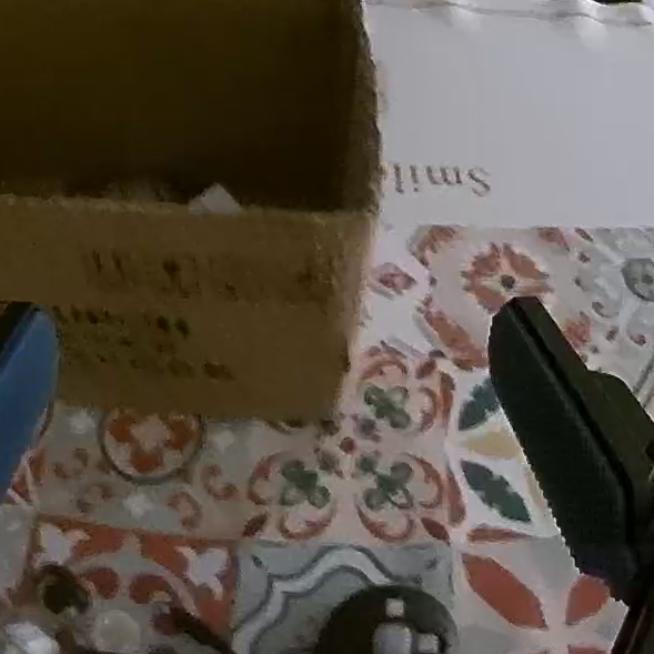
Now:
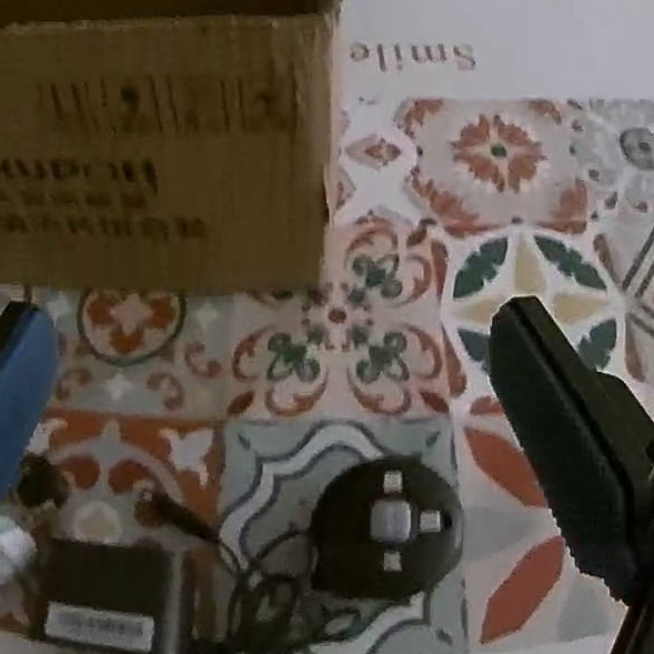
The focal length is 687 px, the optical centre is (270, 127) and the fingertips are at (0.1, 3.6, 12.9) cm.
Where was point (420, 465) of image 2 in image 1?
[420, 592]
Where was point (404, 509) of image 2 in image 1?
[404, 633]
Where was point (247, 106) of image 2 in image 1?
[284, 283]
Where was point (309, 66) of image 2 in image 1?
[347, 255]
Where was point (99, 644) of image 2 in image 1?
out of view
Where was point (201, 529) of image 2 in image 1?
[215, 640]
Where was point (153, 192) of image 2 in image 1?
[184, 341]
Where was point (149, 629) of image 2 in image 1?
out of view
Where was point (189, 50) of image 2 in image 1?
[233, 236]
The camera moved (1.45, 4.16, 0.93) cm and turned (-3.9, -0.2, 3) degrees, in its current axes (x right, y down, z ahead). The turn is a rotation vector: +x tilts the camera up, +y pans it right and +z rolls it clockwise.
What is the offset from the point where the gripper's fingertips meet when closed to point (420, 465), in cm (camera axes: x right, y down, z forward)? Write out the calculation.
Same point in image 1: (420, 592)
Lens distortion: too large to triangulate
Depth by eye ≈ 21.6 cm
Right of the camera ≈ 5.3 cm
Down from the camera ≈ 11.9 cm
From the fingertips = (right, down, depth) - fingertips = (5.3, 11.9, 21.6) - (0.1, 3.6, 12.9) = (5.2, 8.3, 8.7) cm
Between the fingers? no
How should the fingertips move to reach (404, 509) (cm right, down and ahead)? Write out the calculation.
Same point in image 1: (404, 633)
Lens distortion: too large to triangulate
Depth by eye ≈ 20.1 cm
Right of the camera ≈ 4.5 cm
Down from the camera ≈ 12.8 cm
From the fingertips = (right, down, depth) - fingertips = (4.5, 12.8, 20.1) - (0.1, 3.6, 12.9) = (4.4, 9.2, 7.2) cm
Between the fingers? no
